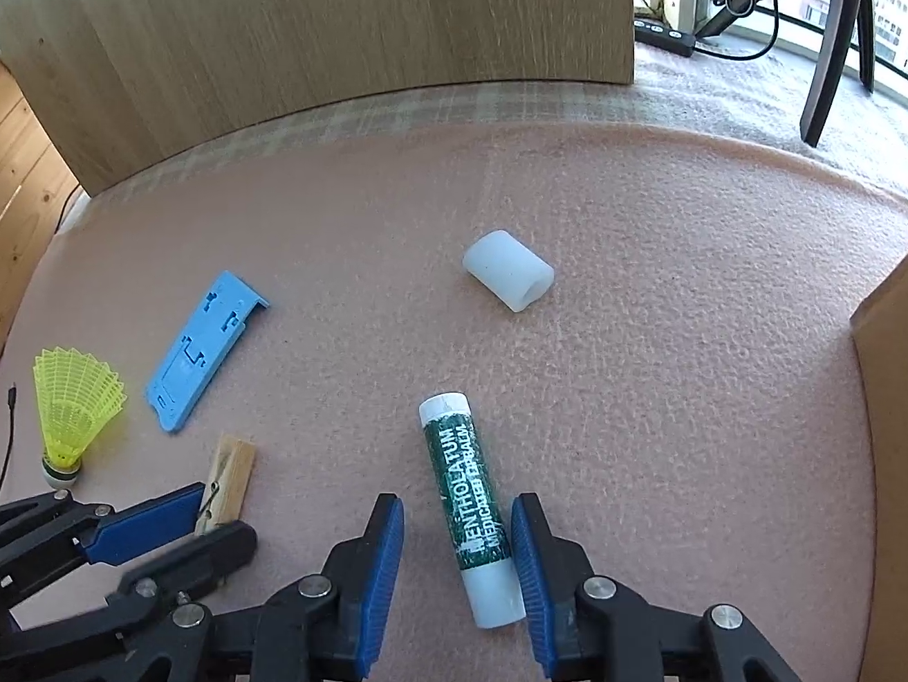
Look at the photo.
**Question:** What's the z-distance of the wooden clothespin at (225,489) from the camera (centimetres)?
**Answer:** The depth is 14.3 cm.

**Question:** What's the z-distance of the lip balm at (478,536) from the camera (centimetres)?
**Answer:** The depth is 11.1 cm.

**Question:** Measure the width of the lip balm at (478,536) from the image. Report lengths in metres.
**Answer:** Looks like 0.014 m.

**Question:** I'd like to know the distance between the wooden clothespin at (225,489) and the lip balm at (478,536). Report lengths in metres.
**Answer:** That's roughly 0.099 m.

